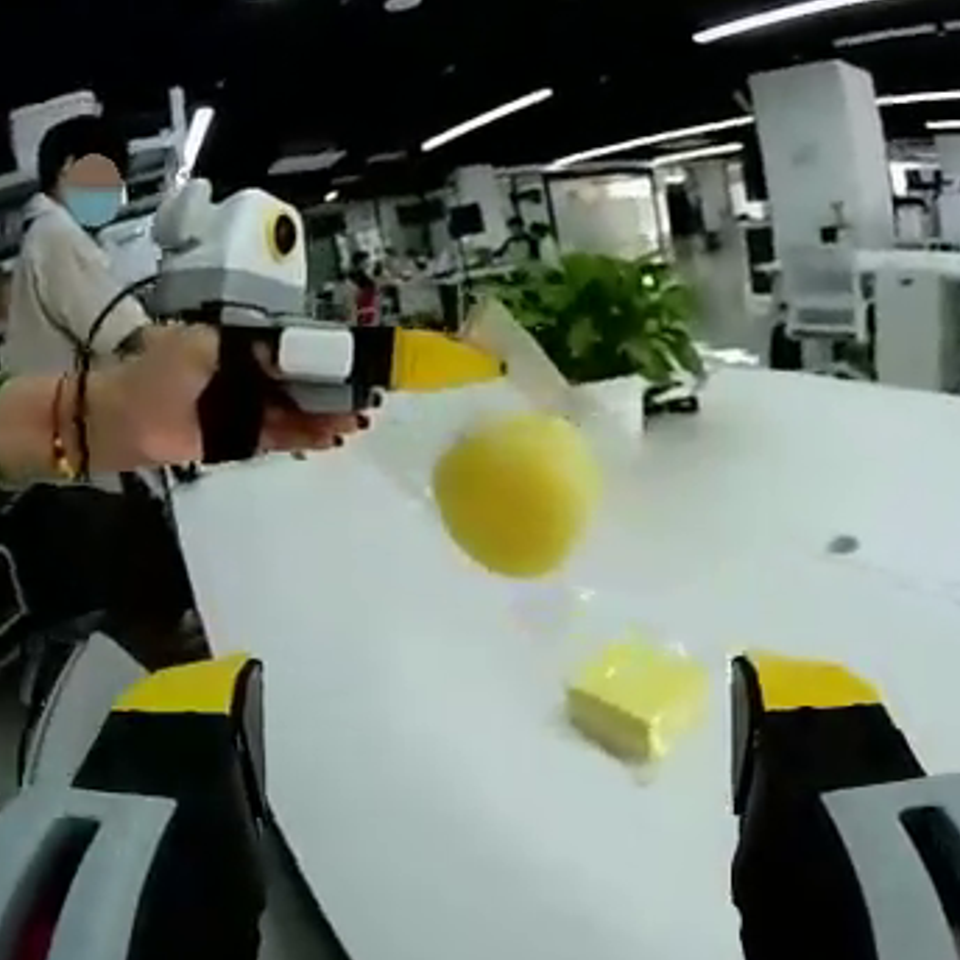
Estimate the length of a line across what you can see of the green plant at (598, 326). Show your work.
Physical size ≈ 18.6 cm
Edges: (598, 255), (598, 378)
Size in the image = 378 − 255 = 123 px
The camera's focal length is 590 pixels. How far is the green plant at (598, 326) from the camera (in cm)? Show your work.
Distance from the camera = focal length × physical size ÷ size in the image = 590 × 18.6 ÷ 123 = 89.2 cm
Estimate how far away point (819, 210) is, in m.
4.778
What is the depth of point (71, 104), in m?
1.821
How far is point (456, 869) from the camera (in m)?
0.299
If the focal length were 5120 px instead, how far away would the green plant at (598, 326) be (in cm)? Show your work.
Distance from the camera = focal length × physical size ÷ size in the image = 5120 × 18.6 ÷ 123 = 774.2 cm
